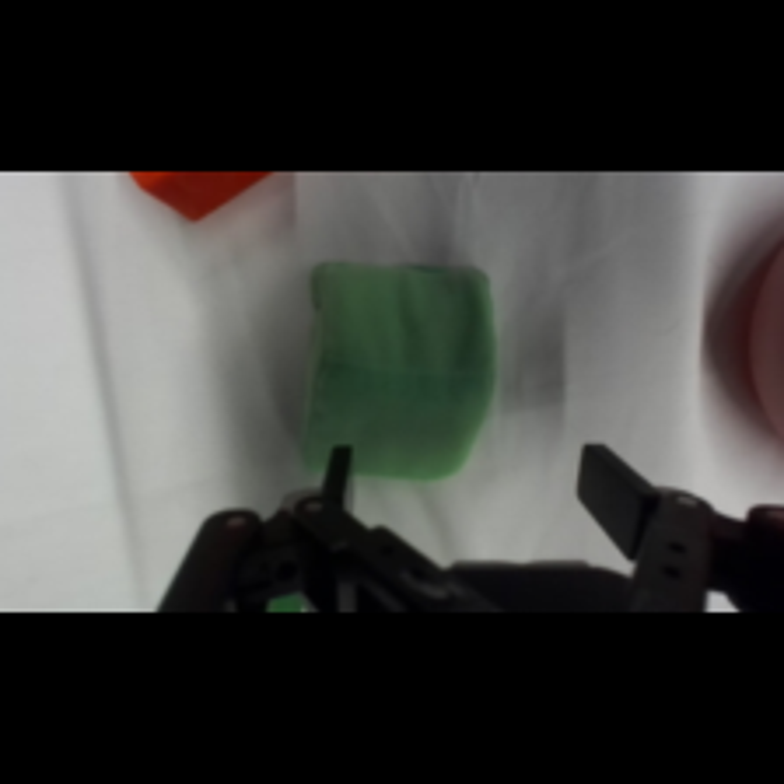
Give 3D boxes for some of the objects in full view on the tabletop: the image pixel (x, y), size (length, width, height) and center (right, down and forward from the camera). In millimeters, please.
- green object: [404, 358], [92, 73, 39], [2, -9, 183] mm

